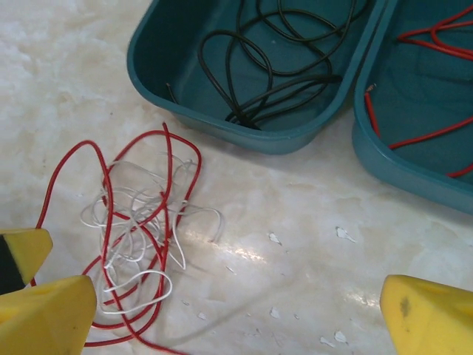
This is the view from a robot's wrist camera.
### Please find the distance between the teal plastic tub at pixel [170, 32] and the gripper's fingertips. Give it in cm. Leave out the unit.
23.0

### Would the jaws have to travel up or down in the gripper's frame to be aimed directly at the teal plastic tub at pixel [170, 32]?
up

